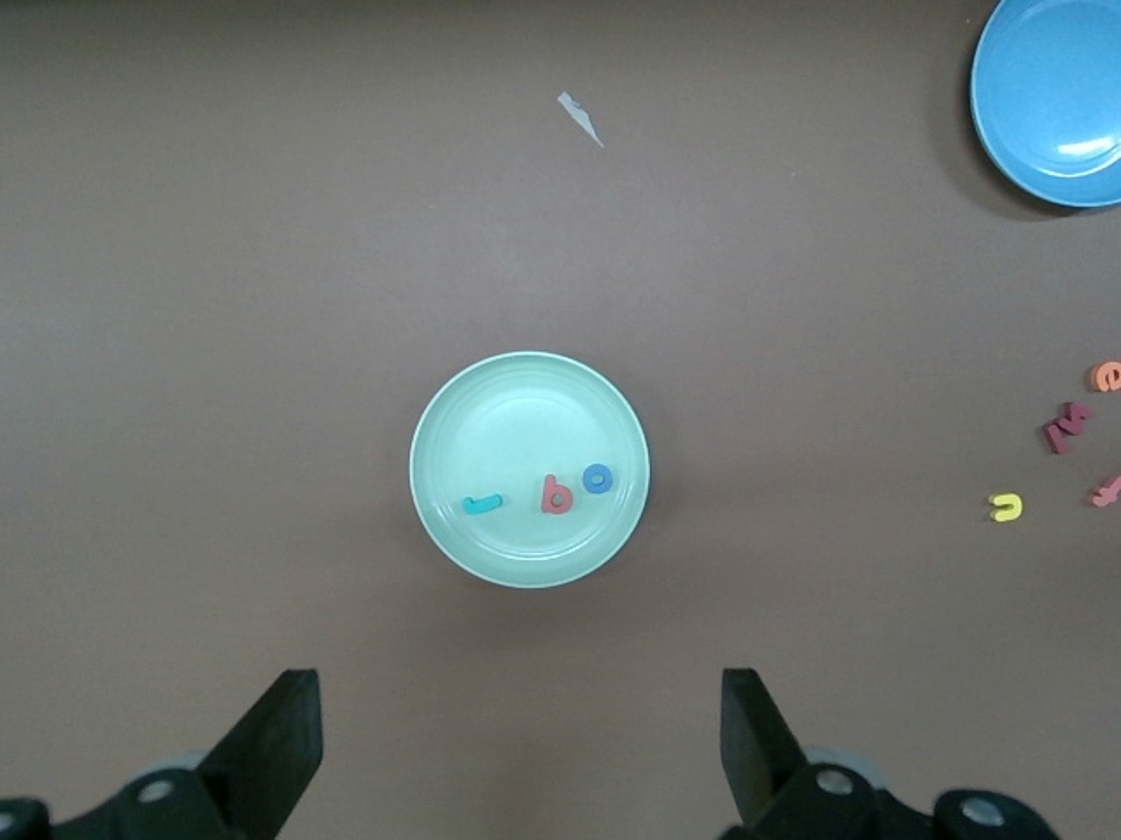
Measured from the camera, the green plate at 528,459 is 58.1 centimetres away.
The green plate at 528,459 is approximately 20.0 centimetres in width.
